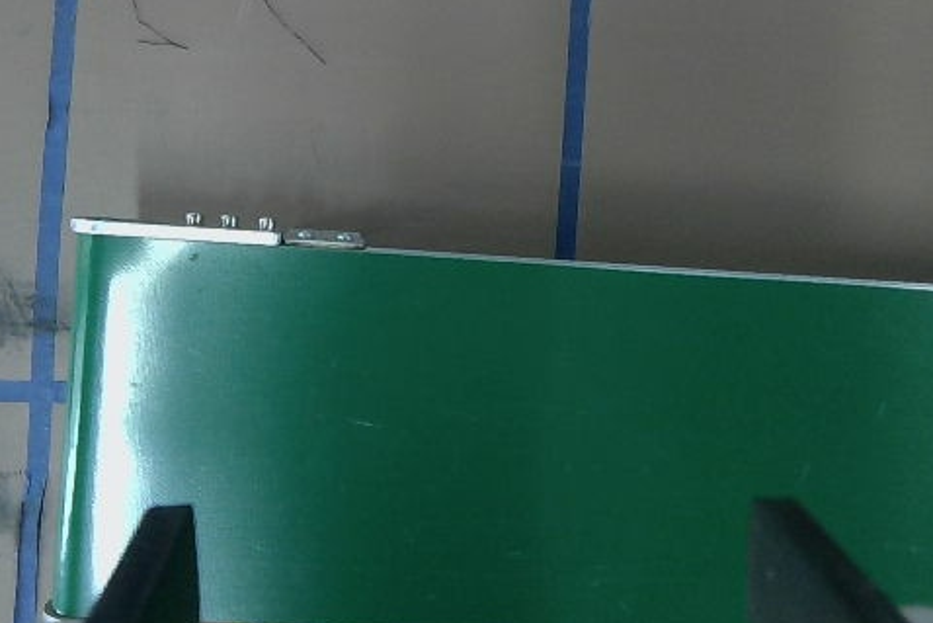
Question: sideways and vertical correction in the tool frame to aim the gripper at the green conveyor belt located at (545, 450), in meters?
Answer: 0.049 to the right, 0.066 down

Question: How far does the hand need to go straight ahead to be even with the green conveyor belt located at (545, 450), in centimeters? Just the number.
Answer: 20.0

